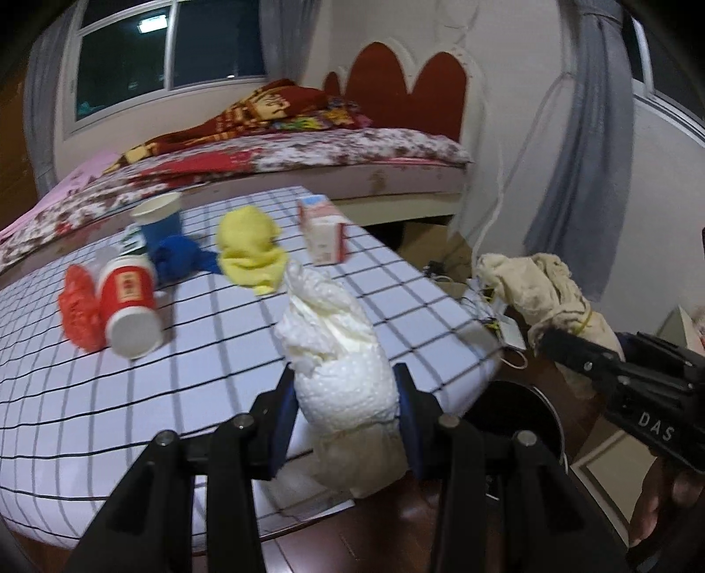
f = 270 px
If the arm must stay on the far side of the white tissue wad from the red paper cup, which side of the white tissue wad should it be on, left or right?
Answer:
Right.
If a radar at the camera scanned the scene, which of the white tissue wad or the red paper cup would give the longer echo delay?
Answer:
The red paper cup.
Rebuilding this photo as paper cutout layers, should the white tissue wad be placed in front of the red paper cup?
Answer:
Yes.
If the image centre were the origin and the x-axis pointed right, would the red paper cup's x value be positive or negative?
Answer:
Negative.
